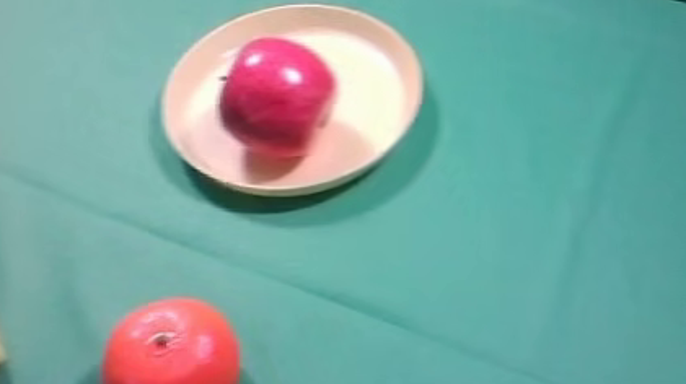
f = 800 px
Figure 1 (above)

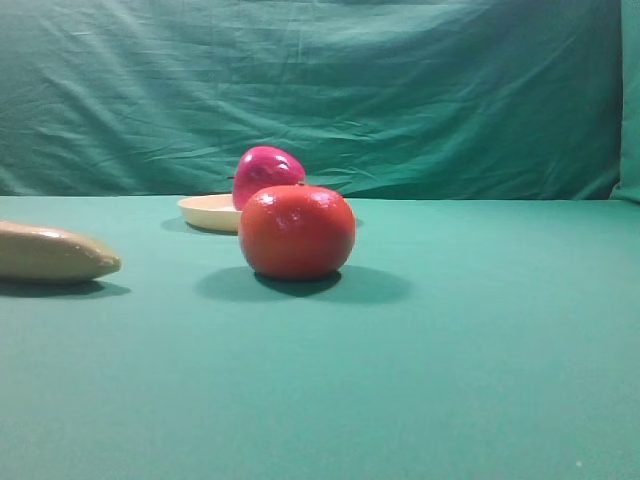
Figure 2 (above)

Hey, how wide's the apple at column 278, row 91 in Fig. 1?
about 6.9 cm
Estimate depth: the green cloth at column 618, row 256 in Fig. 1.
about 50.7 cm
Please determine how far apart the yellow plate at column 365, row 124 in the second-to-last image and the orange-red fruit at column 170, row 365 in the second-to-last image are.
about 24.5 cm
